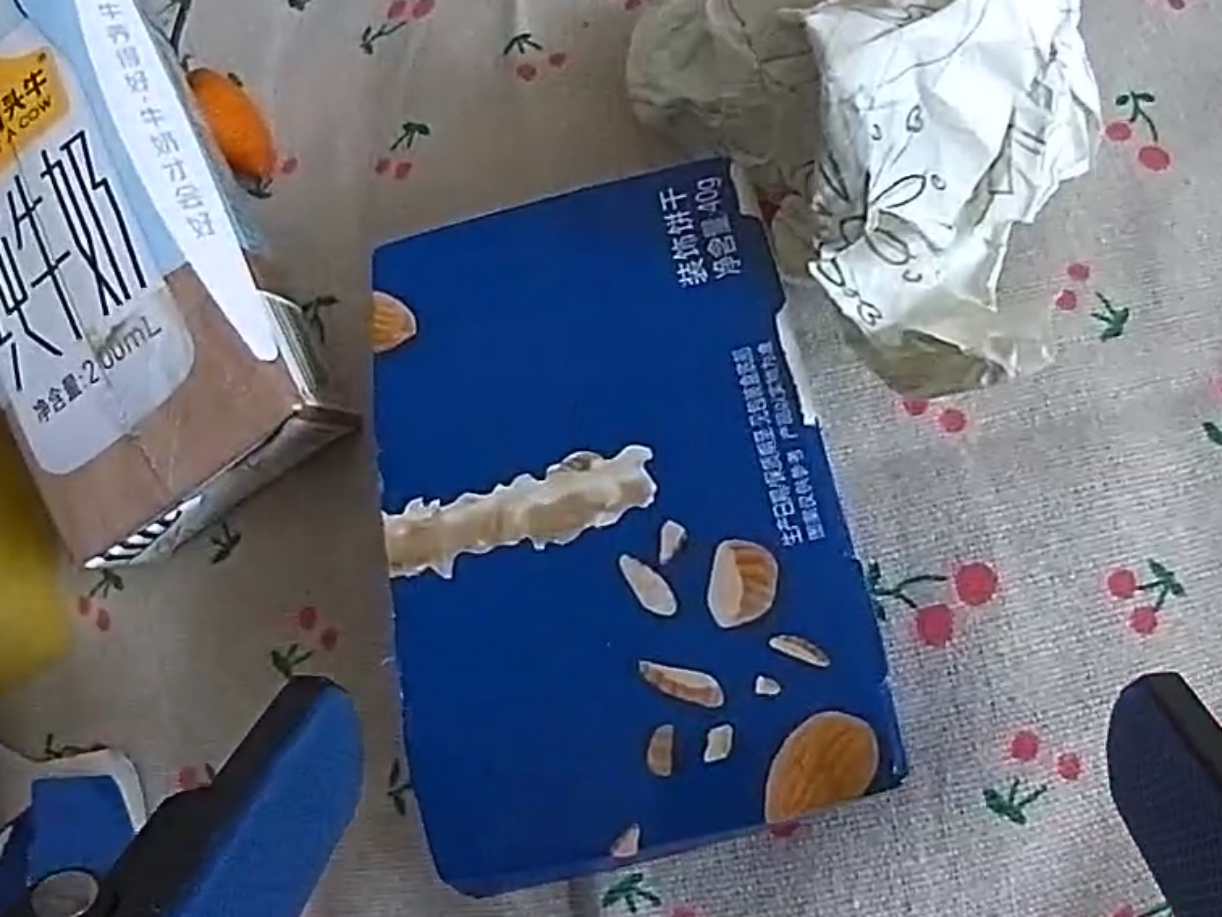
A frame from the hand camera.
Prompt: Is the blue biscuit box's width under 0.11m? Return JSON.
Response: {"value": true}

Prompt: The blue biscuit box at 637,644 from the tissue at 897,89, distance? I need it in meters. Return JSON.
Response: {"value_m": 0.073}

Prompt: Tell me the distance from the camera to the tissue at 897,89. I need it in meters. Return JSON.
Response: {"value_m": 0.115}

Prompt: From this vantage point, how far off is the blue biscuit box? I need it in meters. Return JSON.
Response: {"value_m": 0.116}

